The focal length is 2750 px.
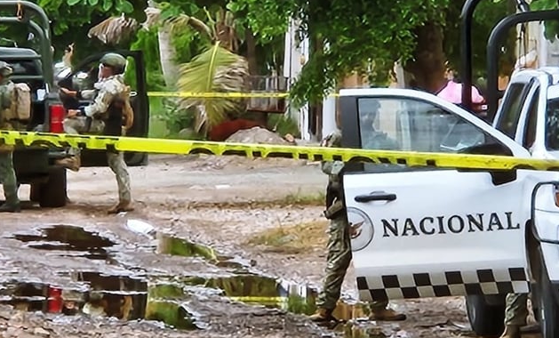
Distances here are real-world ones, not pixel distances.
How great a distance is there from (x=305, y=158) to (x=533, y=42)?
2896 cm

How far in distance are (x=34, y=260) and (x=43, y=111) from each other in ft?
24.3

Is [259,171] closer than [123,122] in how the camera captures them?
No

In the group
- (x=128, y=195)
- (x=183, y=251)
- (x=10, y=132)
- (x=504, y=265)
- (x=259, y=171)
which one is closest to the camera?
(x=504, y=265)

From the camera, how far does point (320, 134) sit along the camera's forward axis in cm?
6119

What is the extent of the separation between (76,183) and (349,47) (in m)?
14.2

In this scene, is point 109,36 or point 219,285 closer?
point 219,285

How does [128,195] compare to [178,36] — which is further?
[178,36]

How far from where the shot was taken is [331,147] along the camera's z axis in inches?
699

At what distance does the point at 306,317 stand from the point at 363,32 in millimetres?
8786

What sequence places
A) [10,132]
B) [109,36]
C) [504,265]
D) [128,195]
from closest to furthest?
1. [504,265]
2. [10,132]
3. [128,195]
4. [109,36]

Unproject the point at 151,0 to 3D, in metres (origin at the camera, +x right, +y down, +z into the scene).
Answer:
(-1.67, -2.20, 35.93)

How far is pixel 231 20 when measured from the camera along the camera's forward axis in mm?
58150

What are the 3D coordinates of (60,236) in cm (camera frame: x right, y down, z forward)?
(-218, 67, 2740)

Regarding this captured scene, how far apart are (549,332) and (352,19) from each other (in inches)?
477

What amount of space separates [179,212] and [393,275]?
1705 centimetres

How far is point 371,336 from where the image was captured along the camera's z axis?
1752 centimetres

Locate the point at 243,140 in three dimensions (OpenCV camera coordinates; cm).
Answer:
(-71, -56, 5334)

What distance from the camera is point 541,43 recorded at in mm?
39568

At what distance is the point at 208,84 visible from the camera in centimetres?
5874

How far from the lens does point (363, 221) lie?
52.7ft

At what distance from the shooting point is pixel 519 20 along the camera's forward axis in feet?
61.1

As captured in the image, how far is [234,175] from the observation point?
45561 millimetres
